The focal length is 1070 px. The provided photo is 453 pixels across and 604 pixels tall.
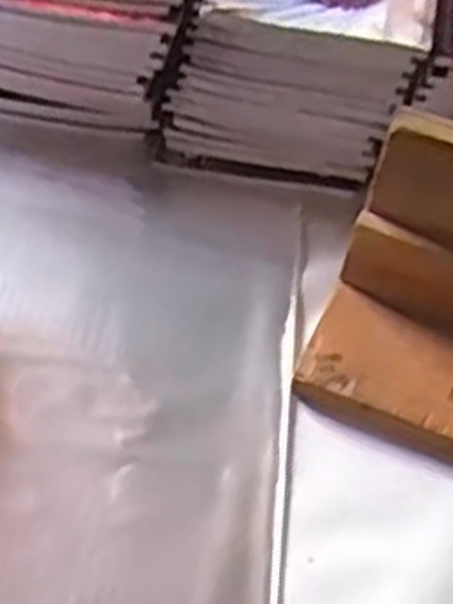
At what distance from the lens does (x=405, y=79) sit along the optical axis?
0.747 meters

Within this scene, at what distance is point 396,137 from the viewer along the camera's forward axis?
650 millimetres

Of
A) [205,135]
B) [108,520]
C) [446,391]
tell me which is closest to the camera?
[108,520]

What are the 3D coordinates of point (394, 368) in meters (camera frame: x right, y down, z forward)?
(0.101, 0.041, 0.656)

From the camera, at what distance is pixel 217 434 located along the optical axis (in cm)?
62.3

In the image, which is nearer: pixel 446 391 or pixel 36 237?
pixel 446 391

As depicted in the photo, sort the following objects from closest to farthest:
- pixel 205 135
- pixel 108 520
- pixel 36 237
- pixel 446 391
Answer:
pixel 108 520
pixel 446 391
pixel 36 237
pixel 205 135

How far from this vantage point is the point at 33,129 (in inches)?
30.70

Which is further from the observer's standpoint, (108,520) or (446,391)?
(446,391)

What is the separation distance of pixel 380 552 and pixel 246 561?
7.7 centimetres

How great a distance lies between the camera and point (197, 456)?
611 mm

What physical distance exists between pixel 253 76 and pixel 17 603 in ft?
1.354

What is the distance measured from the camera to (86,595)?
538 millimetres

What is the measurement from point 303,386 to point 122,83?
0.252 m

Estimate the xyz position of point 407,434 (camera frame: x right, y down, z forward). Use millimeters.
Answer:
(106, 78, 637)

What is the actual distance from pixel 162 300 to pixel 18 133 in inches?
6.81

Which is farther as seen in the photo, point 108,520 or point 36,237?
point 36,237

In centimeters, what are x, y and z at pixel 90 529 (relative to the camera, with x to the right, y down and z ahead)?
(-7.4, 12.3, 56.9)

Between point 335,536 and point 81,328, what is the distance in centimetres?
20.6

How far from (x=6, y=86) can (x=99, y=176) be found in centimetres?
9.7

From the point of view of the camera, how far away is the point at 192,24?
74.0 cm

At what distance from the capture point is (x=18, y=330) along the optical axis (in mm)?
661

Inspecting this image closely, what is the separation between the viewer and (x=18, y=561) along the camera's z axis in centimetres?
54.8
